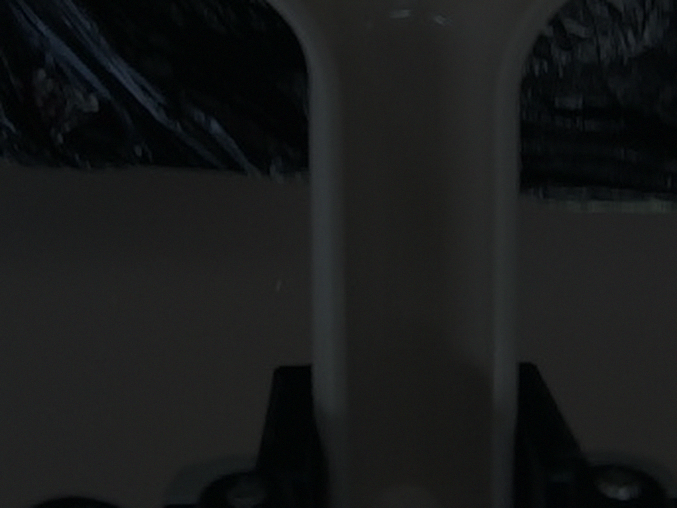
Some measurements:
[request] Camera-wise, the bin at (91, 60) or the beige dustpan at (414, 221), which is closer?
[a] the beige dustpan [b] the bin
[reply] a
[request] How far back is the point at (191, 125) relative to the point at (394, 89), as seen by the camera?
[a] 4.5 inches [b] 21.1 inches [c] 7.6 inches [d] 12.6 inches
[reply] c
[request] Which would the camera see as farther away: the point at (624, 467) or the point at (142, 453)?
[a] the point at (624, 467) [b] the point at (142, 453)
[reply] b
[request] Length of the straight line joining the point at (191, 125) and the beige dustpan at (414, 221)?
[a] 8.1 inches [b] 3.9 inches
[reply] a
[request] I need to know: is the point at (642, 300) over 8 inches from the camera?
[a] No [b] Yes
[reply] b
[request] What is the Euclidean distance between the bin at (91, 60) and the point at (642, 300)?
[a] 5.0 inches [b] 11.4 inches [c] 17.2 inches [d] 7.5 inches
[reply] b
